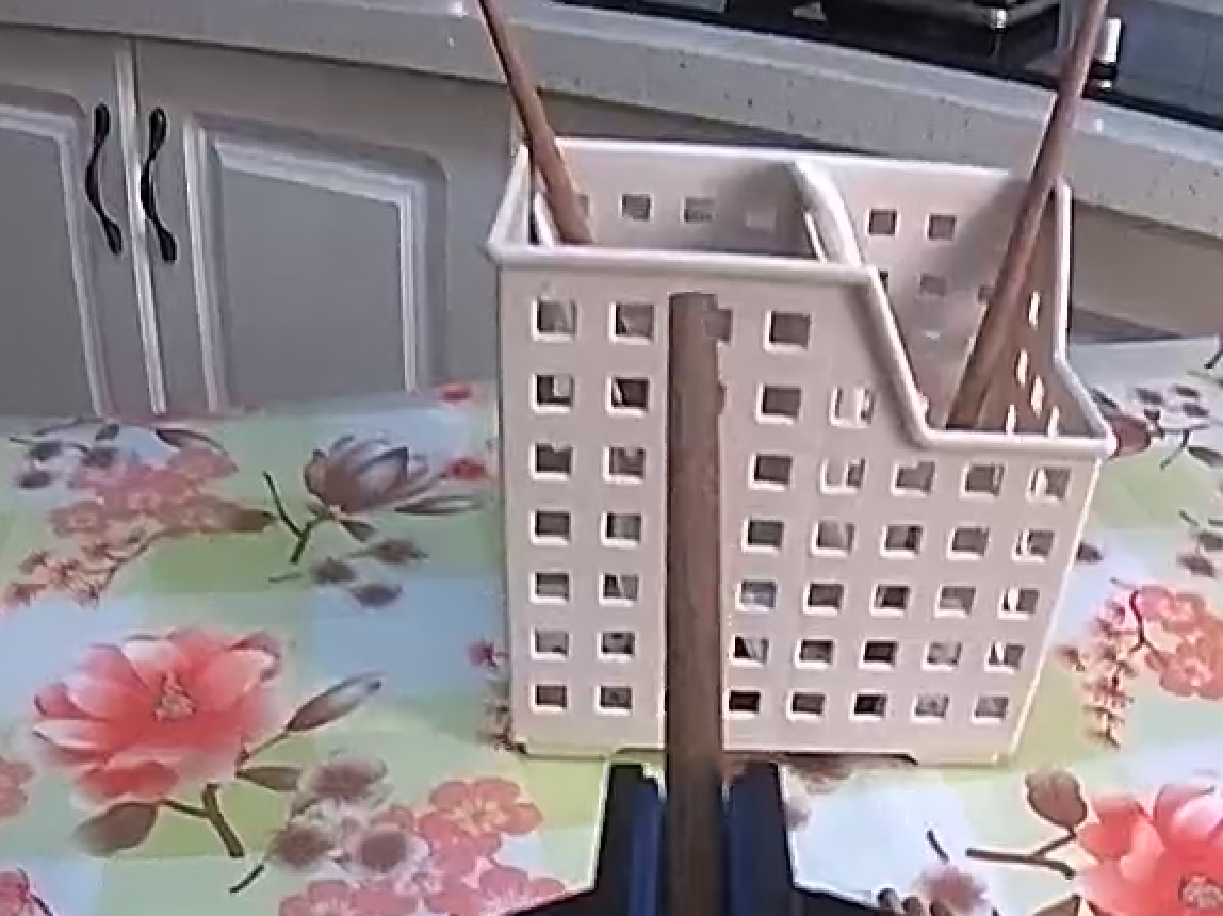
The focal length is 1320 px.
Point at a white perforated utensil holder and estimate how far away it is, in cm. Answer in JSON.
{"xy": [895, 559], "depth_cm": 32.0}
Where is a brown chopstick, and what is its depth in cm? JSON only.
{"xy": [516, 69], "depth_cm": 32.9}
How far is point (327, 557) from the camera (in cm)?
42.5
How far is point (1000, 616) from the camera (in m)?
0.330
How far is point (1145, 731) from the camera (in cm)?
37.8
